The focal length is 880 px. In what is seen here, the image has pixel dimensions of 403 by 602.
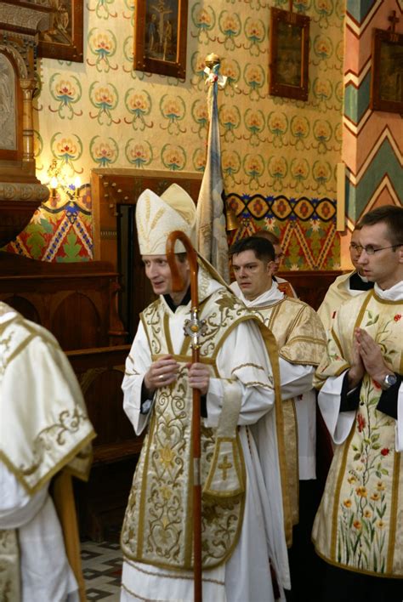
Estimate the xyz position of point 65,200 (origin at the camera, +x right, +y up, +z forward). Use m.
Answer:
(-1.09, 0.81, 7.07)

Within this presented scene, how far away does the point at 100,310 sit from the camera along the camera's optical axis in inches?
283

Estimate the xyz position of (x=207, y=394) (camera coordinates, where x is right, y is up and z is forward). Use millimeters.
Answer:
(24, -351, 3336)

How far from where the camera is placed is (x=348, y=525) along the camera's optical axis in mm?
3508

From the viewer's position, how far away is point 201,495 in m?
3.32

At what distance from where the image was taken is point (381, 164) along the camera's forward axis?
31.3ft

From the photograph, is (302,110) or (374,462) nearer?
(374,462)

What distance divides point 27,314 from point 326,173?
13.4 ft

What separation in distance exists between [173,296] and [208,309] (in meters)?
0.17

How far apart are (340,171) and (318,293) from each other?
52.2 inches

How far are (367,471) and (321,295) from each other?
5903 millimetres

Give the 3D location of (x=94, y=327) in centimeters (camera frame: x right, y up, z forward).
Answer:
(-86, -22, 716)

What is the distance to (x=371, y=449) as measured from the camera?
3.47 m

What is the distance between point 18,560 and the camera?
227cm

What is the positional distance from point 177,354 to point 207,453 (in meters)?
0.41

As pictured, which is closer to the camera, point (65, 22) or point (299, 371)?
point (299, 371)

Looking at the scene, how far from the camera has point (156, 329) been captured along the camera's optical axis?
3.65 m

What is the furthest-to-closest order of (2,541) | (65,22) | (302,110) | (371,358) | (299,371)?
(302,110), (65,22), (299,371), (371,358), (2,541)

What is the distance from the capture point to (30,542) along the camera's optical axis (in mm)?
2285

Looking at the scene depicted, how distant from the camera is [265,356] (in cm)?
362

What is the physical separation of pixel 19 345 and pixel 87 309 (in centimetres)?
484

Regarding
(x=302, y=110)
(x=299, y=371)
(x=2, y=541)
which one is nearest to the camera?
(x=2, y=541)

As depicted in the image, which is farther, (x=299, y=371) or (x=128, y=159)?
(x=128, y=159)
